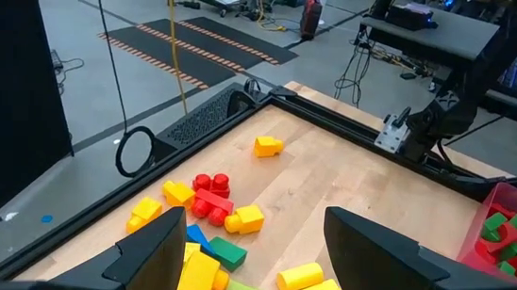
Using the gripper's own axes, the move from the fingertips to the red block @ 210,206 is 4 cm to the left, 16 cm down and 35 cm forward.
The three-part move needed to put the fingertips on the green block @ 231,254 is 0 cm to the left, 21 cm down and 28 cm forward.
